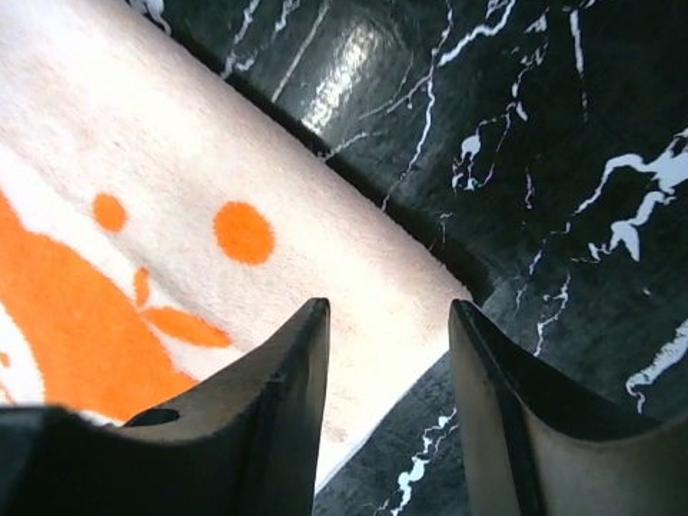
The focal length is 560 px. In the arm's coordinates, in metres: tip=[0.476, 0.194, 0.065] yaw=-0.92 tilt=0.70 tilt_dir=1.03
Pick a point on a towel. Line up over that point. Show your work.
Towel: pixel (133, 225)
Spot straight below the gripper: (432, 263)
Error right in the image ≈ -0.126 m
Error up in the image ≈ 0.007 m
Image right, in the arm's axes = (cos(yaw), sin(yaw)) = (cos(-0.92), sin(-0.92)) = (0.606, -0.796)
Image up, in the arm's axes = (-sin(yaw), cos(yaw)) = (0.796, 0.606)
Move = error right × image right + error up × image up = -0.126 × (0.606, -0.796) + 0.007 × (0.796, 0.606) = (-0.071, 0.105) m
Goal = tip + move = (0.476, 0.194) + (-0.071, 0.105) = (0.405, 0.299) m
Length of the move = √((-0.071)² + 0.105²) = 0.127 m
Lined up before the move (within 0.02 m)? 0.127 ≥ 0.02, so no
